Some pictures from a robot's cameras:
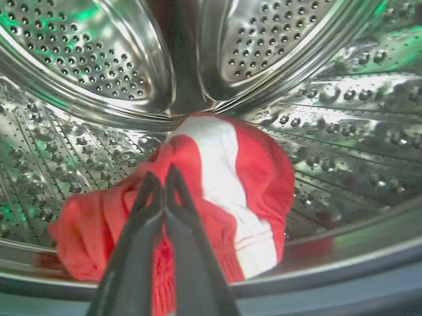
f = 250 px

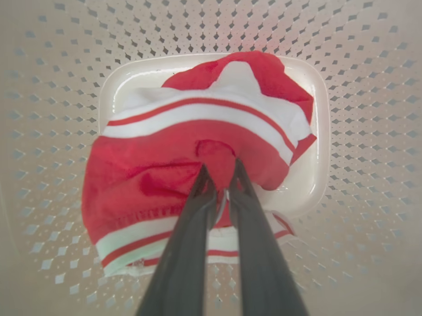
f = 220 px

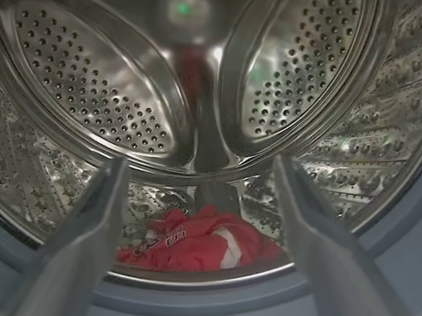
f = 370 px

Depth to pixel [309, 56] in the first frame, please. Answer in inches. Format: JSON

{"estimate_in": 14.5}

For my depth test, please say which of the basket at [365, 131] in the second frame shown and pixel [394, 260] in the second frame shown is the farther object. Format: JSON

{"estimate": "basket at [365, 131] in the second frame shown"}

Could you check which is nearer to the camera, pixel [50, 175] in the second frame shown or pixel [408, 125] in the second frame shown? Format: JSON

{"estimate": "pixel [408, 125] in the second frame shown"}

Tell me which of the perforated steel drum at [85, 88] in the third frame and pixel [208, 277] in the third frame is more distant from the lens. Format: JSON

{"estimate": "perforated steel drum at [85, 88] in the third frame"}

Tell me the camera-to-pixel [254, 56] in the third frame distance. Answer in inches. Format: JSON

{"estimate_in": 20.1}

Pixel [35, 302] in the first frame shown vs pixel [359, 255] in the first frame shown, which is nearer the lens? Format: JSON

{"estimate": "pixel [35, 302] in the first frame shown"}

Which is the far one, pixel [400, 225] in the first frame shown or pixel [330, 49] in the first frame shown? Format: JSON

{"estimate": "pixel [330, 49] in the first frame shown"}

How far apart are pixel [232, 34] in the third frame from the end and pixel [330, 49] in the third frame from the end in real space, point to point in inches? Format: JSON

{"estimate_in": 5.2}

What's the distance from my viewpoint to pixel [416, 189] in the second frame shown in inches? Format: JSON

{"estimate_in": 5.7}

